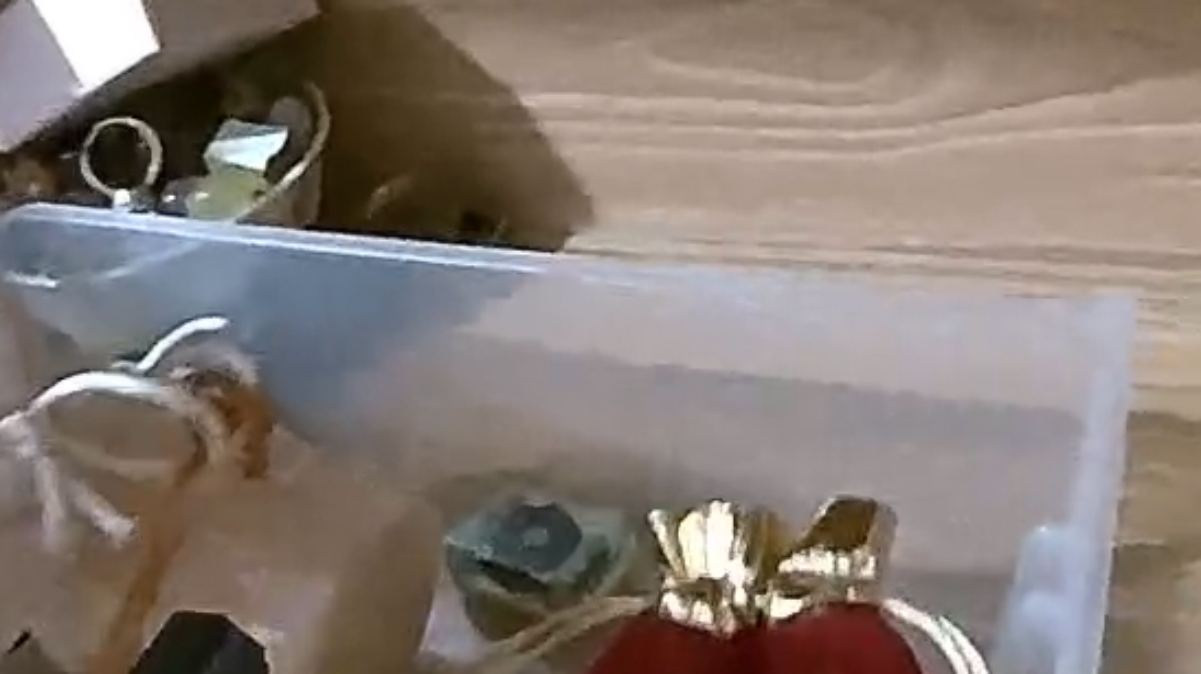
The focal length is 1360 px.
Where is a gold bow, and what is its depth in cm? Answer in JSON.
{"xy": [738, 571], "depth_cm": 23.1}
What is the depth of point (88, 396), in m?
0.19
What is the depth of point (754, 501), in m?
0.28
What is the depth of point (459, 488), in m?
0.30
